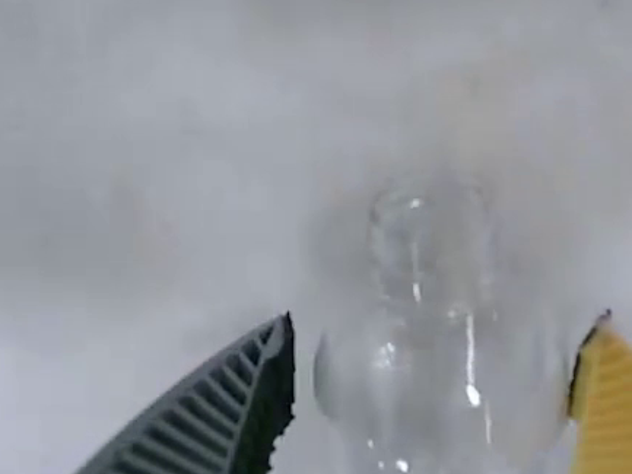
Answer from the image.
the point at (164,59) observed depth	11.5 centimetres
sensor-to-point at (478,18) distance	10.9 centimetres
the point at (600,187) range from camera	12.0 centimetres
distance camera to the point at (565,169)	11.9 centimetres
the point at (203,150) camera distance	12.1 centimetres
